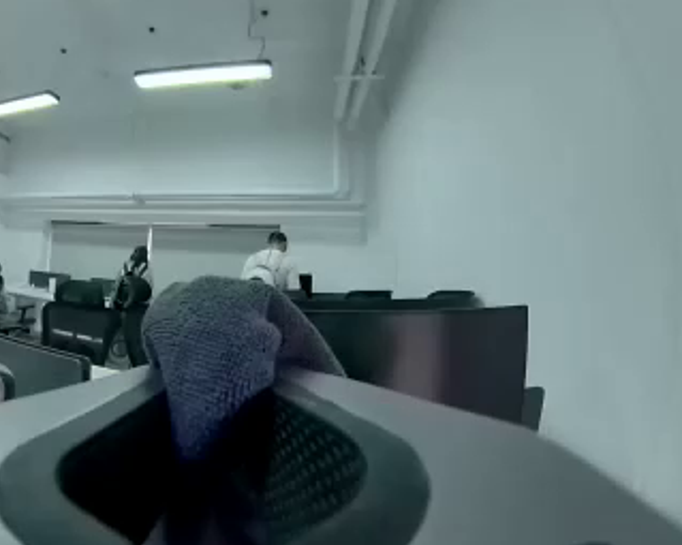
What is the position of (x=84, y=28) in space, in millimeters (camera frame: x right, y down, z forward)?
(-2108, -2114, 1679)

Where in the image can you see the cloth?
[219,343]

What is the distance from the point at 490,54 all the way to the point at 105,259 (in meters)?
4.339

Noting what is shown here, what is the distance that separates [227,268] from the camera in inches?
140.12

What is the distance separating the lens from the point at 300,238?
343.5 centimetres

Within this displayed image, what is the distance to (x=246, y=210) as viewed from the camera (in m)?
3.342

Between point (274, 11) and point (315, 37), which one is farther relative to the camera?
point (315, 37)

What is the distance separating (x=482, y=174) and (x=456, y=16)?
78.3 centimetres

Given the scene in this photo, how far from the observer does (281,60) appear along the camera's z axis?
2.740m

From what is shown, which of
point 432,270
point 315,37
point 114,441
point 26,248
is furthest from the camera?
point 26,248

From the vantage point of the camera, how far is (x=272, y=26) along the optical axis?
7.474 ft

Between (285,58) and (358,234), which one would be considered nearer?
(285,58)

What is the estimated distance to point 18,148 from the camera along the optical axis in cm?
285.8

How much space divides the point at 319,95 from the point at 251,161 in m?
1.026

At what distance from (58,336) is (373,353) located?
1.951 metres

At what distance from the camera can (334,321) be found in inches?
26.06

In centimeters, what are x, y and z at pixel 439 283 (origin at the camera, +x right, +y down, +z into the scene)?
(57.7, 7.0, 202.0)

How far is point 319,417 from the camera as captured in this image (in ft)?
0.265
